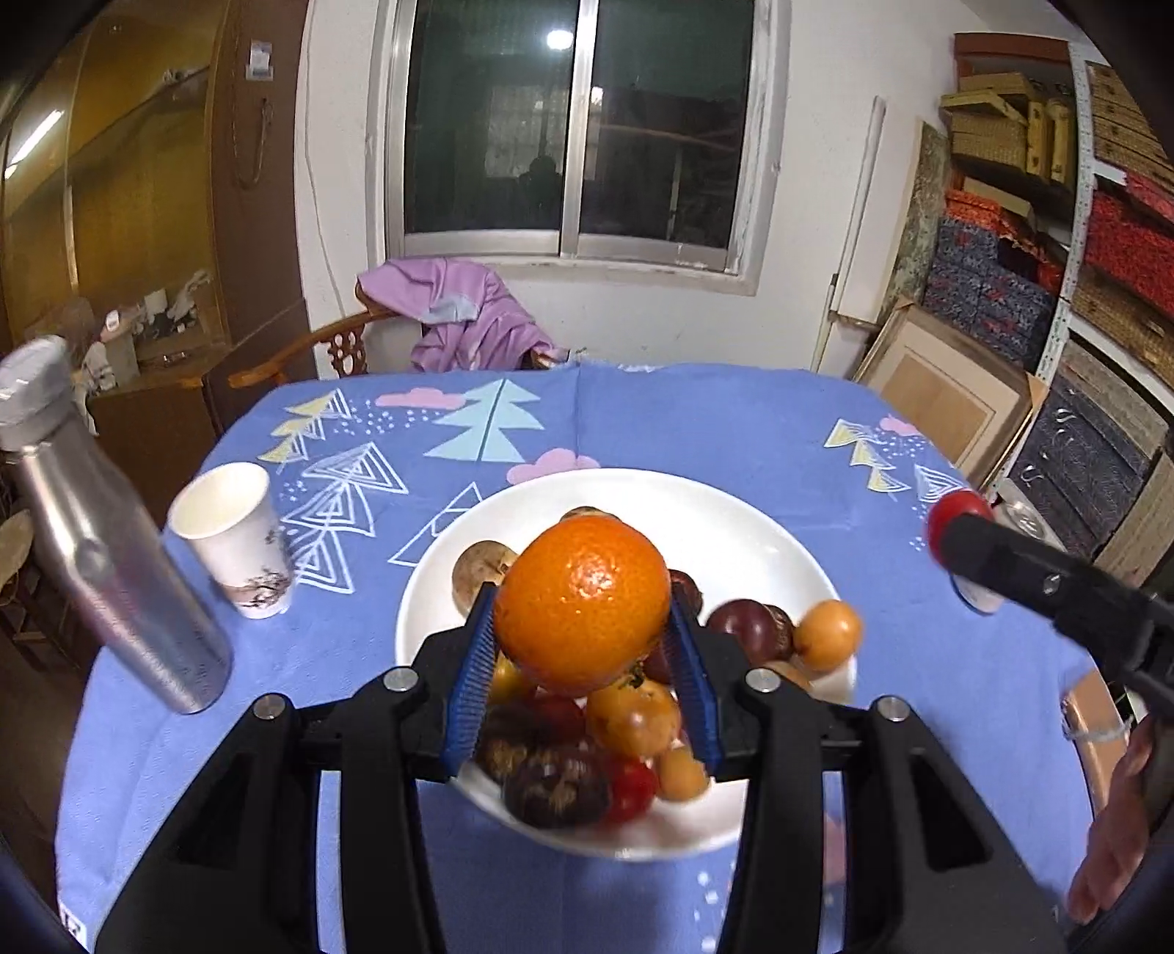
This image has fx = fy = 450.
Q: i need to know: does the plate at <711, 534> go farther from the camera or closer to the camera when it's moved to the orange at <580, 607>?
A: closer
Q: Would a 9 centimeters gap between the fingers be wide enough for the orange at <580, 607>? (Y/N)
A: Y
